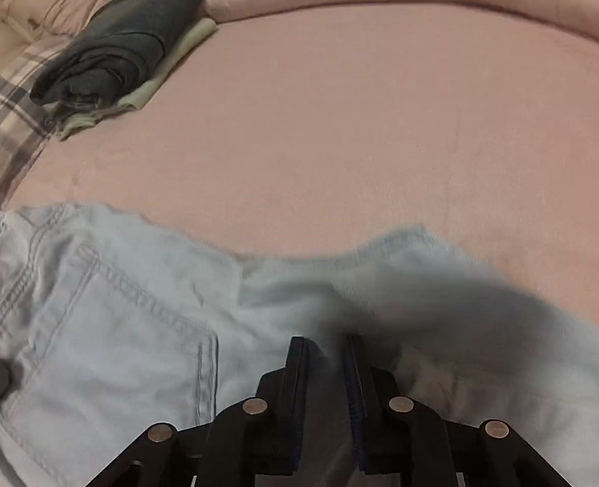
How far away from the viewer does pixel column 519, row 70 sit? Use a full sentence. Pixel column 519, row 70 sits 0.162 metres from the camera.
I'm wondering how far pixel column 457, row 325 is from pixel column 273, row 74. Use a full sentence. The distance separating pixel column 273, row 74 and pixel column 457, row 325 is roughly 0.225 metres.
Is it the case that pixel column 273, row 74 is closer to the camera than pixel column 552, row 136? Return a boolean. False
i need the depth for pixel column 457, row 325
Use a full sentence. Along the camera's viewing axis, pixel column 457, row 325 is 0.089 metres out.
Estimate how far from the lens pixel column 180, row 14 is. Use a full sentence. The z-distance from the camera to pixel column 180, row 14 is 0.286 metres.
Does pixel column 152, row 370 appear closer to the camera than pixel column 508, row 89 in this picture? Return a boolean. True
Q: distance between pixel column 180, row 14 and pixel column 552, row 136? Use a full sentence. The Euclidean distance from pixel column 180, row 14 to pixel column 552, row 136 measures 0.391 metres.
